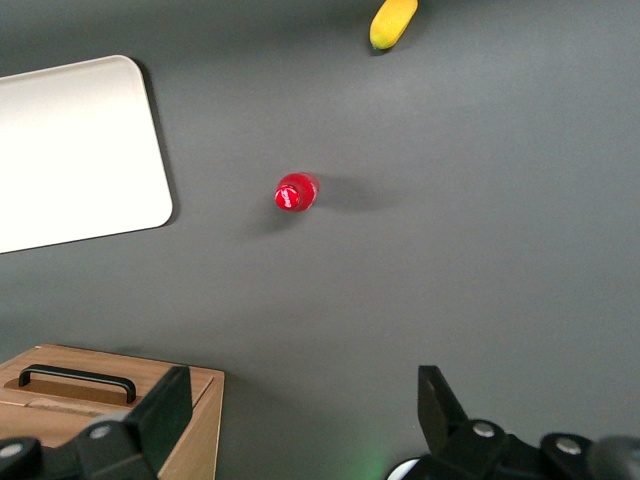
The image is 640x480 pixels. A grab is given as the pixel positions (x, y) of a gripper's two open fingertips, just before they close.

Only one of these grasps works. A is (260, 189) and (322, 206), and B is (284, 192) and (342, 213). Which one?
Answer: A

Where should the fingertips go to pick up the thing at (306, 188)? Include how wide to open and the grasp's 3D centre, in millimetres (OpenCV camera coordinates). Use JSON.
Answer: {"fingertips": [[284, 175], [308, 213]], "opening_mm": 57, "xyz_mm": [-36, -59, 495]}

